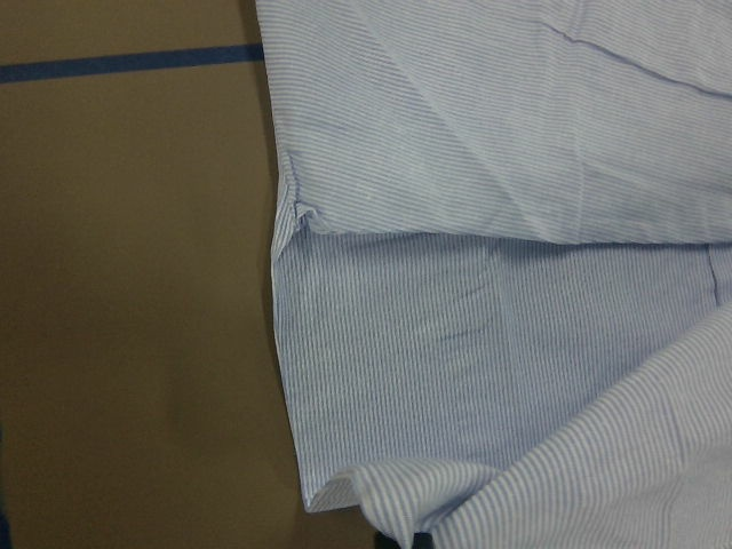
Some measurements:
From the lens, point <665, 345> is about 12.6 in away.
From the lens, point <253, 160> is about 11.9 in away.
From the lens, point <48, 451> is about 11.0 in away.
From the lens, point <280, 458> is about 11.5 in away.
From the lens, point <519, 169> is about 12.4 in away.
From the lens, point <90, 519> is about 11.0 in away.
